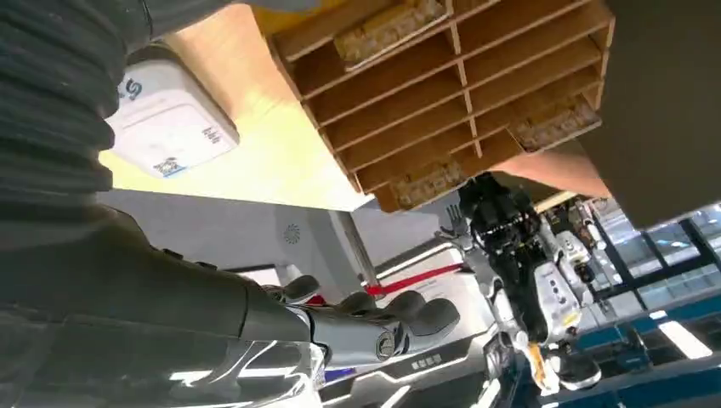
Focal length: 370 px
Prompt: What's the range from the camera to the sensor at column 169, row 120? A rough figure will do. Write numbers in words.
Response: Twenty-eight centimetres.

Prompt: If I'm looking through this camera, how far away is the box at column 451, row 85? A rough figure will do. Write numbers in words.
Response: Twenty-five centimetres.

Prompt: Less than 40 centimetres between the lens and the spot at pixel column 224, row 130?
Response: Yes.

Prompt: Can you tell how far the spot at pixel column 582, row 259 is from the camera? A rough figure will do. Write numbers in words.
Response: Four hundred seventeen centimetres.

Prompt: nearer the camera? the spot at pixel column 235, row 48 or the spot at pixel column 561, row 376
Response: The spot at pixel column 235, row 48.

